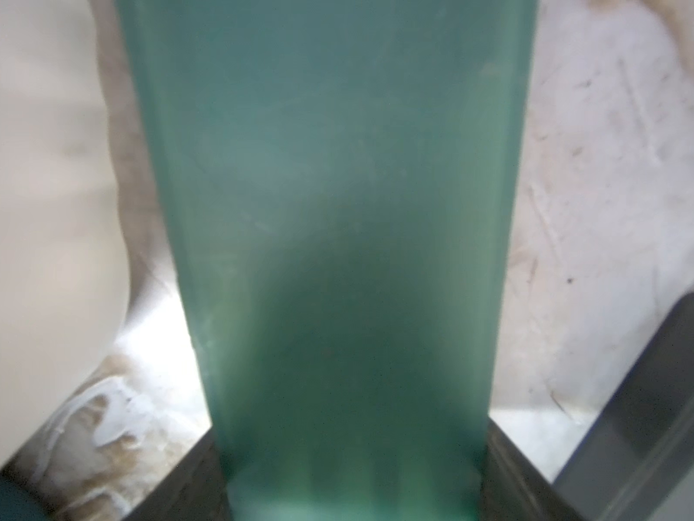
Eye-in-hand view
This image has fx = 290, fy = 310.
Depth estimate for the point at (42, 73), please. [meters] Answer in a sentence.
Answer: Along the camera's viewing axis, the point at (42, 73) is 0.069 m out.
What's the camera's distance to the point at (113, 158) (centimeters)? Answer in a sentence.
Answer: The point at (113, 158) sits 7.7 cm from the camera.
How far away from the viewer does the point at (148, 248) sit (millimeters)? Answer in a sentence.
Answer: The point at (148, 248) appears at a camera distance of 85 mm.
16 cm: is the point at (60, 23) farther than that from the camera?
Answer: No.
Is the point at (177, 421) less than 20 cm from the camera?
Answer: Yes.
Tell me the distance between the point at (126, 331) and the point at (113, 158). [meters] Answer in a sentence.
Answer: The distance from the point at (126, 331) to the point at (113, 158) is 0.048 m.
